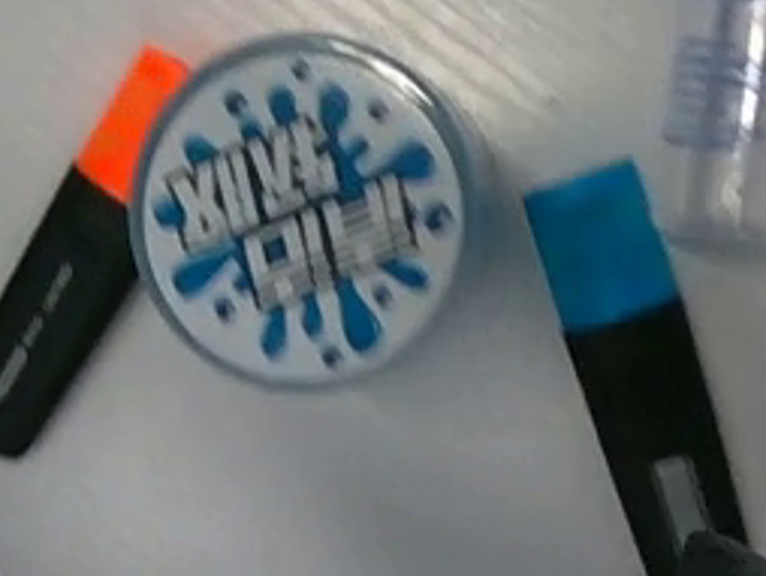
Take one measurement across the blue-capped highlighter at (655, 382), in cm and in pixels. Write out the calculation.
Actual span ≈ 2.6 cm
Endpoints: (590, 404), (702, 367)
Span in pixels = sqrt((702 - 590)^2 + (404 - 367)^2) = 118 px
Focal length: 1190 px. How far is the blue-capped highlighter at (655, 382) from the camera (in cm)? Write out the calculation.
Depth = focal length * actual span / span in pixels = 1190 * 2.6 / 118 = 26.2 cm
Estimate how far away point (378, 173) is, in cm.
20.7
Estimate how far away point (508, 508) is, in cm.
28.7
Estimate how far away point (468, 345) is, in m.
0.280
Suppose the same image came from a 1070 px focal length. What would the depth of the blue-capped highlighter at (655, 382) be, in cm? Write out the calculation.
Depth = focal length * actual span / span in pixels = 1070 * 2.6 / 118 = 23.6 cm
